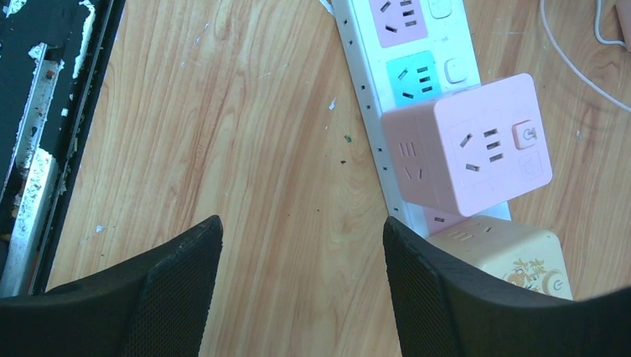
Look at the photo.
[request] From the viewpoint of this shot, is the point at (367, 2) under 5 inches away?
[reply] No.
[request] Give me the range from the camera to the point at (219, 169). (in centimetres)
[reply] About 22.9 centimetres.
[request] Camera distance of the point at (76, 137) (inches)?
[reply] The camera is 8.2 inches from the point at (76, 137).
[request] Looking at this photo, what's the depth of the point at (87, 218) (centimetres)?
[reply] Depth: 21.2 centimetres.
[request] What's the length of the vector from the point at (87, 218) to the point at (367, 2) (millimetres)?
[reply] About 210 millimetres, straight-line.
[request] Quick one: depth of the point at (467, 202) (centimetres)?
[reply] Its depth is about 17.4 centimetres.
